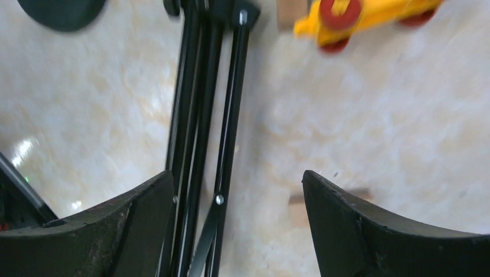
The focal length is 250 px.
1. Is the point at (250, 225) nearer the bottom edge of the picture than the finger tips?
Yes.
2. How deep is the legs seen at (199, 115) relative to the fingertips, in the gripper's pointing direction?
~2.6 inches.
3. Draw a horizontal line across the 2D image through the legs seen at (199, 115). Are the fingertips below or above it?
Below.
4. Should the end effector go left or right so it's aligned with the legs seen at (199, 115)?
Left.
